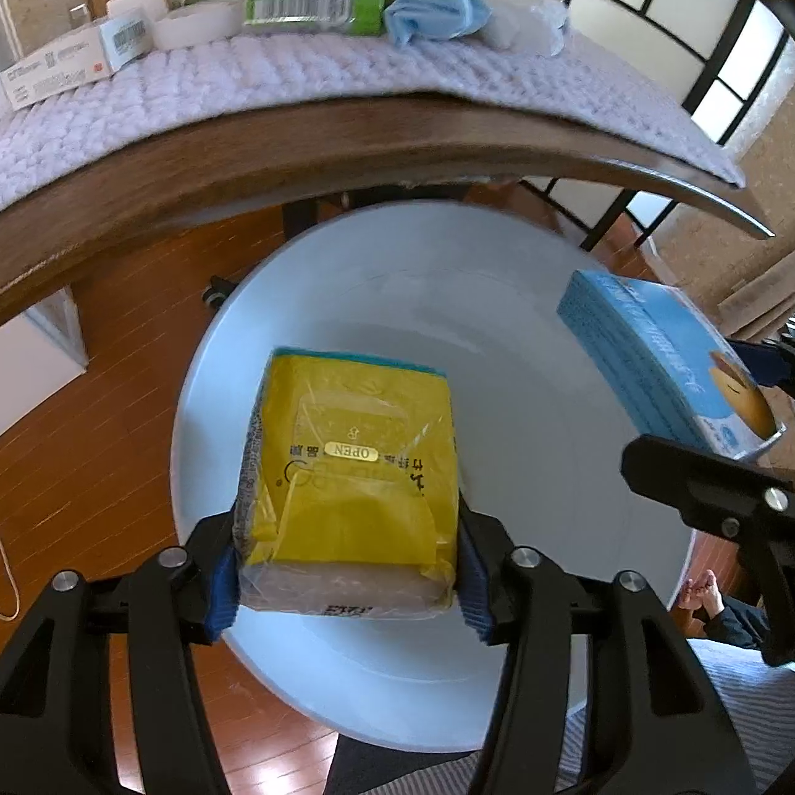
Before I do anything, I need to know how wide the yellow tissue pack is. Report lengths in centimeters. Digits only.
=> 5.6
